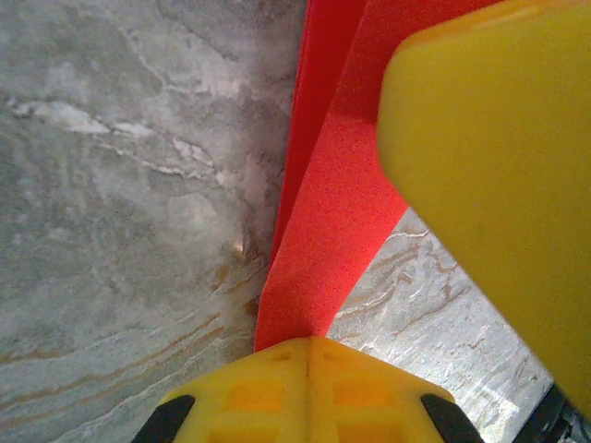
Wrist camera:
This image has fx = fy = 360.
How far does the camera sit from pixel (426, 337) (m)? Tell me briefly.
From the viewpoint of this photo, pixel (426, 337) is 0.135m away.

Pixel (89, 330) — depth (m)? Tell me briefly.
In camera coordinates, pixel (89, 330) has a depth of 0.060m.

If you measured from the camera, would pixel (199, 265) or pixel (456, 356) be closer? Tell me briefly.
Of pixel (199, 265) and pixel (456, 356), the one in front from the camera's view is pixel (199, 265).

